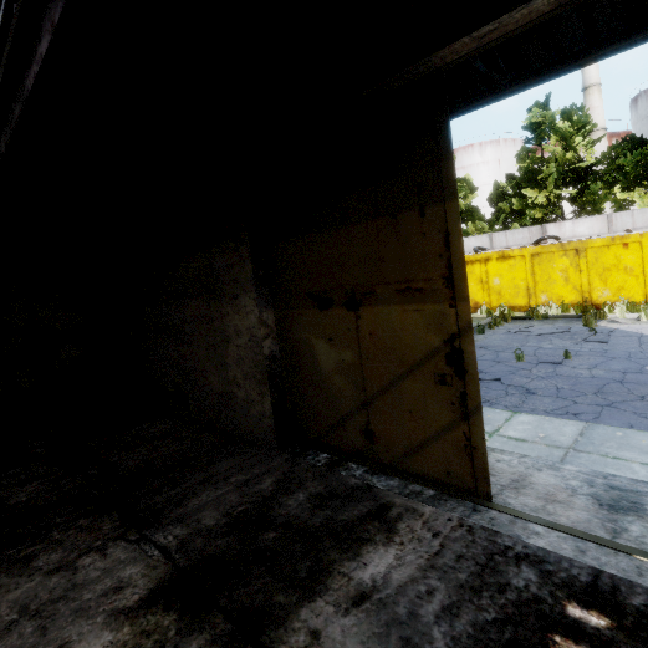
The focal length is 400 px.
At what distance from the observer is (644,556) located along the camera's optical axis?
299 cm

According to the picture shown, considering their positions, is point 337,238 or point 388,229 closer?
point 388,229

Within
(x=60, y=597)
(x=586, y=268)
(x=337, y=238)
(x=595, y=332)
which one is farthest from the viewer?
(x=586, y=268)

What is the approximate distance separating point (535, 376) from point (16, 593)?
28.4 ft

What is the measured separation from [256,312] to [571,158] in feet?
86.0

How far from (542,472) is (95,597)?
458 cm

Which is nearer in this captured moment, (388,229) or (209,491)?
(388,229)

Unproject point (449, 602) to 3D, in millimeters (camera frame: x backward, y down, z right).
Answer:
(-2831, 1848, 834)

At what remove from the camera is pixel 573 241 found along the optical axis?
14.7 metres

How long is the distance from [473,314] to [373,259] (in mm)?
15097

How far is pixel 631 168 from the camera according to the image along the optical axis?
66.5 feet

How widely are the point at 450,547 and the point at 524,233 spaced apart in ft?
74.8

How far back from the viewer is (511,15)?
264 cm

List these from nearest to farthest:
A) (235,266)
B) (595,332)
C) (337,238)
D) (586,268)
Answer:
(337,238)
(235,266)
(595,332)
(586,268)

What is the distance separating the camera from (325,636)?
2694 millimetres

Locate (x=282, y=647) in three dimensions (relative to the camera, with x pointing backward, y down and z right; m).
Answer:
(-2.65, 2.02, -0.26)

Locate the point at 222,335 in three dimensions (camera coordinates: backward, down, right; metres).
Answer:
(-6.04, 0.15, -1.56)

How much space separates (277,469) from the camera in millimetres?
4975

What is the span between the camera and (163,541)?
3.85 m

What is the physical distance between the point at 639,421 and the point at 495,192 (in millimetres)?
29669

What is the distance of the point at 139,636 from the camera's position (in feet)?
9.38

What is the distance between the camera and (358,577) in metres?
3.14

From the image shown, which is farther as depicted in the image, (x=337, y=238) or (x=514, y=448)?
(x=514, y=448)
